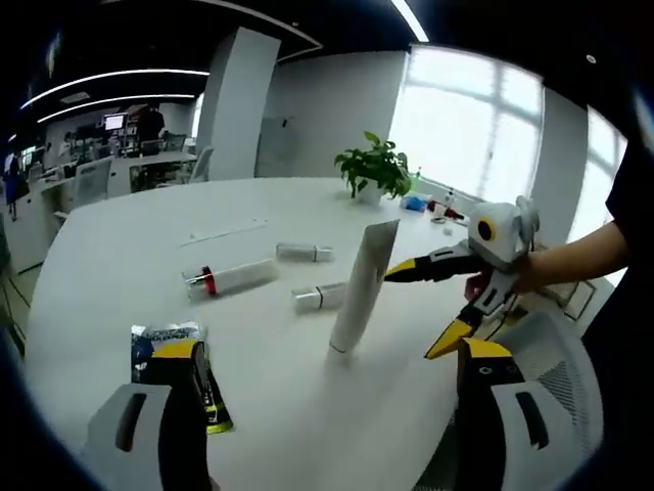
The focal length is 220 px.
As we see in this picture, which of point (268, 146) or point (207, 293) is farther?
point (268, 146)

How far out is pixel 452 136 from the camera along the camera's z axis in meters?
1.932

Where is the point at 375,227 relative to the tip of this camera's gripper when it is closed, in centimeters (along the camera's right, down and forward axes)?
(3.7, -6.4, 4.3)

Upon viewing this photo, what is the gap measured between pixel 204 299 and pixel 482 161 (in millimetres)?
2582

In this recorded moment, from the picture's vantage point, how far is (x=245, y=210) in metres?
0.675

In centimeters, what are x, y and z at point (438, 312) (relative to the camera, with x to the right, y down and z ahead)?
(21.7, 13.6, 38.6)

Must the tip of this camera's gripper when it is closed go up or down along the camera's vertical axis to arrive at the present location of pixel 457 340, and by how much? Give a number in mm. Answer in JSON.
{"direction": "down", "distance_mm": 37}

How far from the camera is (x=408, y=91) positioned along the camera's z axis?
2.042 m

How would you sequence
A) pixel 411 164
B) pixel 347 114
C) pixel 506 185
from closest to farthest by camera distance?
pixel 506 185, pixel 411 164, pixel 347 114

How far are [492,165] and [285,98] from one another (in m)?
3.323

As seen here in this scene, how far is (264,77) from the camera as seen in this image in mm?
2300

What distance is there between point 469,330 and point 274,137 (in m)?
3.971

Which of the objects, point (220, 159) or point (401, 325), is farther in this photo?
point (220, 159)

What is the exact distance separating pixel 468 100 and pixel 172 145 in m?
4.218

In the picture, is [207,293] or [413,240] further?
[413,240]

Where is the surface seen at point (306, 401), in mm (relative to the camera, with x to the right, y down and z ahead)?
(-29, 174, 195)

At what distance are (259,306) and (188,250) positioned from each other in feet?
0.760

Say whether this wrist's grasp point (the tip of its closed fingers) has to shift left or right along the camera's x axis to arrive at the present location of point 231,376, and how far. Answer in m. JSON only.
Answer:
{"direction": "left", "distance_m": 0.114}

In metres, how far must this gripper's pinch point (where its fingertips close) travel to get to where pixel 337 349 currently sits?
0.132

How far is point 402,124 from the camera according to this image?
2.224 m

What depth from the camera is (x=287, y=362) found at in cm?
23.8

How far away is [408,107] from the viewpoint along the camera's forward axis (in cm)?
211.6

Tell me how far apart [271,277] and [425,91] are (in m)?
2.730

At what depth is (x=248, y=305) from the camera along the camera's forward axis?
31.2 cm

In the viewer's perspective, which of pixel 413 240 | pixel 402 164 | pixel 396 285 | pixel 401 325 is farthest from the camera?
pixel 402 164

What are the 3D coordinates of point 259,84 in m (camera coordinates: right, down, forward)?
(-1.033, -2.279, 2.318)

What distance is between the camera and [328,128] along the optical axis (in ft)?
9.154
